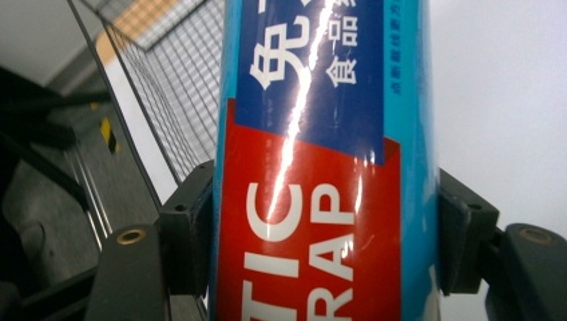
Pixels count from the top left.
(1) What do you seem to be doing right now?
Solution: I seem to be gripping a packaged item and holding it up close to my camera.
(2) What is the true 3D distance from pixel x=504, y=258 to the box @ x=321, y=166?
Solution: approx. 0.045 meters
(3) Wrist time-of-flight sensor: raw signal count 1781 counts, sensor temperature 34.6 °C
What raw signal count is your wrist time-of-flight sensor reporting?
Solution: My wrist time-of-flight sensor is reporting a raw signal count of 1781 counts.
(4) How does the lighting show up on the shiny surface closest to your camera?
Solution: Bright, streaky white reflections run along the glossy surface.
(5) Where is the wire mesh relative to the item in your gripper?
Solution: The wire mesh is behind the item and to its left in the view.
